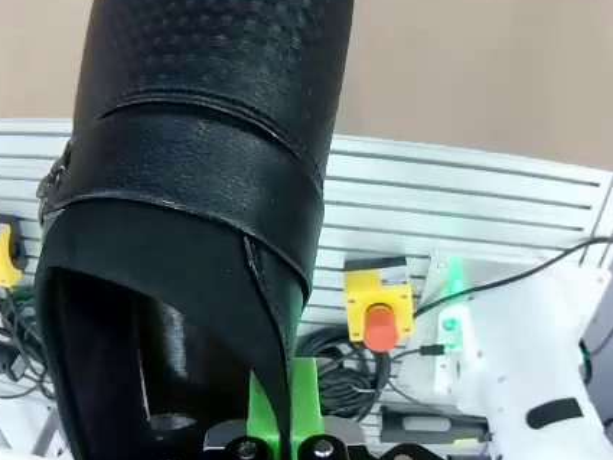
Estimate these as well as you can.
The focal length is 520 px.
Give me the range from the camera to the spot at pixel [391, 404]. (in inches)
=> 29.4 inches
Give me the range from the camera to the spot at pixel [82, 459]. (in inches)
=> 4.9 inches
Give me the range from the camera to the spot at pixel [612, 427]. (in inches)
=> 75.5 inches
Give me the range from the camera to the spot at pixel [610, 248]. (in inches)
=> 22.5 inches
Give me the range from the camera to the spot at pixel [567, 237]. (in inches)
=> 22.4 inches
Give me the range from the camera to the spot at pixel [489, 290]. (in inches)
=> 22.7 inches
